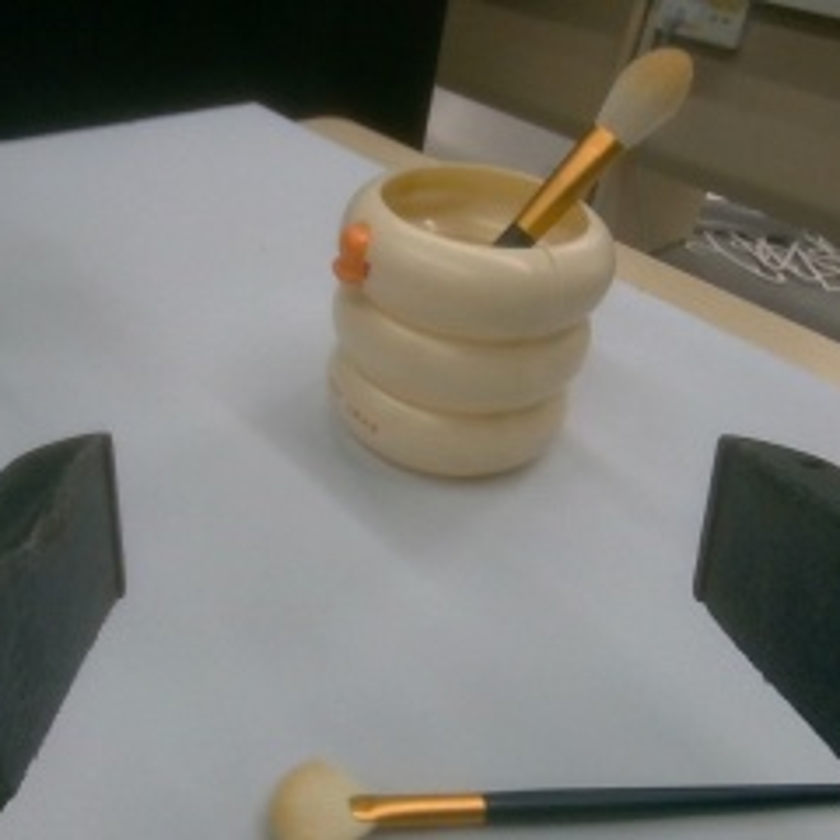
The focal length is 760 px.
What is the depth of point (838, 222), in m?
1.479
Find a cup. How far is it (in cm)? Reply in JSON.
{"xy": [460, 309], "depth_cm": 25.8}
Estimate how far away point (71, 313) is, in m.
0.386
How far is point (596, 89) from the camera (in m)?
1.689
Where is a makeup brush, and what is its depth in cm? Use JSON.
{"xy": [652, 89], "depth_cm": 27.2}
